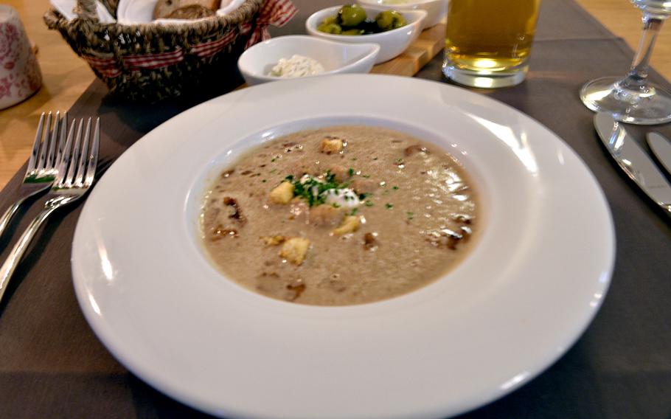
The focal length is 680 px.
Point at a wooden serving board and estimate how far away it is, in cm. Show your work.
Pixel: (415, 53)
Endpoints: (371, 72), (444, 32)
Span in the image = √((444 - 371)² + (72 - 32)²) = 83 px
Real span ≈ 7.3 cm
Depth = focal length × real span / span in the image = 680 × 7.3 / 83 = 59.8 cm
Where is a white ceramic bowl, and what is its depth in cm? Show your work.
Pixel: (308, 49)
Endpoints: (237, 60), (379, 52)
Span in the image = √((379 - 237)² + (60 - 52)²) = 142 px
Real span ≈ 11.7 cm
Depth = focal length × real span / span in the image = 680 × 11.7 / 142 = 56.0 cm
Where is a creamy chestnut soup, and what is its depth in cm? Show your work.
Pixel: (339, 217)
Endpoints: (202, 226), (476, 206)
Span in the image = √((476 - 202)² + (226 - 206)²) = 275 px
Real span ≈ 16.6 cm
Depth = focal length × real span / span in the image = 680 × 16.6 / 275 = 41.0 cm
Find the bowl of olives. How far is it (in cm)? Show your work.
Pixel: (369, 26)
Endpoints: (305, 21), (420, 31)
Span in the image = √((420 - 305)² + (31 - 21)²) = 115 px
Real span ≈ 10.1 cm
Depth = focal length × real span / span in the image = 680 × 10.1 / 115 = 59.7 cm
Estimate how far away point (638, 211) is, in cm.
41.6
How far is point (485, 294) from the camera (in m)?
0.33
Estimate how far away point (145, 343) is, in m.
0.32
